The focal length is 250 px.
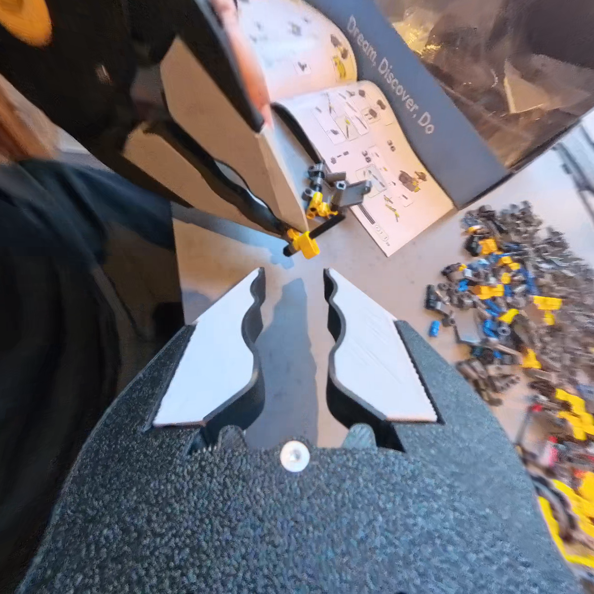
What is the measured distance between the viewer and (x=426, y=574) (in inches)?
1.49

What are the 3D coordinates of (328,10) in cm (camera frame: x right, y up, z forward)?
(3.5, 31.9, 27.7)

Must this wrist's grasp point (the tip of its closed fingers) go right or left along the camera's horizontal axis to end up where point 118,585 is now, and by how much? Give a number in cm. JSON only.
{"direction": "left", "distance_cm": 2.6}

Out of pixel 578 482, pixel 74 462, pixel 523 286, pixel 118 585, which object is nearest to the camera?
pixel 118 585

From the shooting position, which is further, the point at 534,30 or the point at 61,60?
the point at 534,30

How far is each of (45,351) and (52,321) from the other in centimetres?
2.1

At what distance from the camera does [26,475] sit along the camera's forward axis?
0.437ft

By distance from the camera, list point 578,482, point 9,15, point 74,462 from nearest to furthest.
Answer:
1. point 9,15
2. point 74,462
3. point 578,482

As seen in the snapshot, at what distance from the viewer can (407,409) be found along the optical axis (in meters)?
0.065

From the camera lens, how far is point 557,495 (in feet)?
0.534

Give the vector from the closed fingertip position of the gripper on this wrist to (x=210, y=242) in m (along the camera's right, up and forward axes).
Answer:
(-0.062, 0.025, 0.026)

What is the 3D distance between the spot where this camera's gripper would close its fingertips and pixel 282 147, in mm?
144

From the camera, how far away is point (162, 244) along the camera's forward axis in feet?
0.886

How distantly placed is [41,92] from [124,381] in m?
0.196

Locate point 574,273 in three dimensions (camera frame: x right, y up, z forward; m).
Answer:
(0.328, 0.028, 0.294)

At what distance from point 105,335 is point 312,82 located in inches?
12.20

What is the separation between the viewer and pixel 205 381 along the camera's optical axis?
72mm

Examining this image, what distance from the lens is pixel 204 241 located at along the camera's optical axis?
177 millimetres

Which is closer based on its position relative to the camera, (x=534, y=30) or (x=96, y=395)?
(x=96, y=395)

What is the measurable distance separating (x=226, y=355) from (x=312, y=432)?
111mm

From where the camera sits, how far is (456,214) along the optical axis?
0.279m

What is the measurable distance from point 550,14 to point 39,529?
0.606 metres

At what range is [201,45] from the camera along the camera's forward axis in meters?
0.091

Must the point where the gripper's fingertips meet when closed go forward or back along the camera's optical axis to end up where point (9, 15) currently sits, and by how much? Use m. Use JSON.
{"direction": "back", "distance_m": 0.064}

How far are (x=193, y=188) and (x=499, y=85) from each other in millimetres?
285

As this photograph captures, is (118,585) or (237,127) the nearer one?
(118,585)

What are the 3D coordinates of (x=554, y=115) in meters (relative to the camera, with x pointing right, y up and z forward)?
(0.263, 0.184, 0.254)
